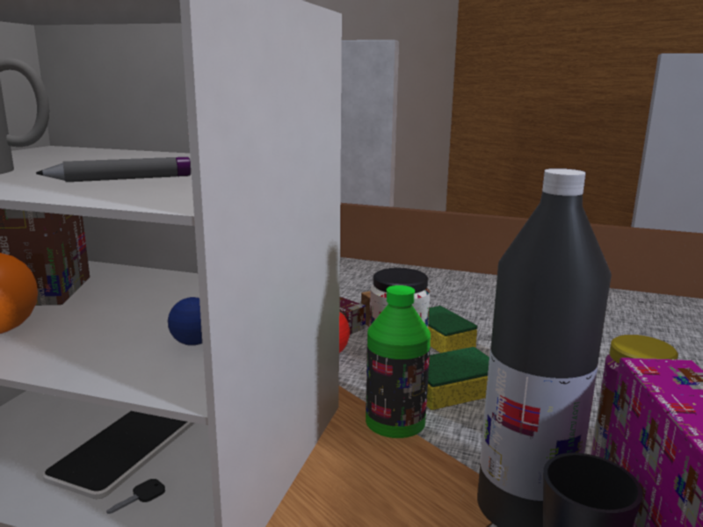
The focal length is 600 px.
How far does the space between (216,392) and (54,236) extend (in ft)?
0.98

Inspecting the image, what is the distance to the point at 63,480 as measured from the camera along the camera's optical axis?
0.56m

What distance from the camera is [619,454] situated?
0.48 m

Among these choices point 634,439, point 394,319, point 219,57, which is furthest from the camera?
point 394,319

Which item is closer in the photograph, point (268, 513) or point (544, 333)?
point (544, 333)

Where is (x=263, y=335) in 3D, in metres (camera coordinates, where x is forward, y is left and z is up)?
(0.479, 0.071, -0.058)

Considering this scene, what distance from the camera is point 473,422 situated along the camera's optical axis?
27.30 inches

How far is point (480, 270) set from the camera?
122.8 centimetres

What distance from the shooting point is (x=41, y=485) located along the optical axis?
0.56 m

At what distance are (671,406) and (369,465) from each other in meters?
0.30

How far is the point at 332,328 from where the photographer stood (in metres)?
0.66

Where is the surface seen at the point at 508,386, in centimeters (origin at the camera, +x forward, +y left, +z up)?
(49.0, -12.9, -10.2)

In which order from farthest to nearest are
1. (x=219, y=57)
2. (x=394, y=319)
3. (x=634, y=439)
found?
(x=394, y=319), (x=634, y=439), (x=219, y=57)

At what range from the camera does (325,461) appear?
2.019 ft

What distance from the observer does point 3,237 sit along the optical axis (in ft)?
1.93

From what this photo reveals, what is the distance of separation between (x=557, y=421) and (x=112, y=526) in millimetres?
387

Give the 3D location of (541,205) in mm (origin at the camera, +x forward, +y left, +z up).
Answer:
(470, -150, 46)

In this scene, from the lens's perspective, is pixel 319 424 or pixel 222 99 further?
pixel 319 424

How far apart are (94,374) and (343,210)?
0.86 meters

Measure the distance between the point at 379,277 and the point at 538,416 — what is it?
35.9 cm

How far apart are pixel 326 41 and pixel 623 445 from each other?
0.43 meters

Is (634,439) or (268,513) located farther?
(268,513)

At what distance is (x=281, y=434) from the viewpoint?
1.776 ft
